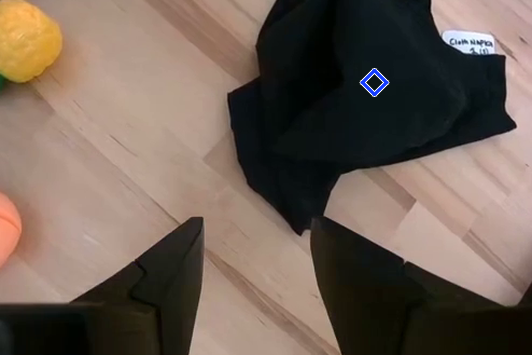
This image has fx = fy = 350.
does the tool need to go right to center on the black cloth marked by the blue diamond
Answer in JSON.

{"estimate": true}

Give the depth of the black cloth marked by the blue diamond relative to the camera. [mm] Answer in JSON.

{"estimate_mm": 214}

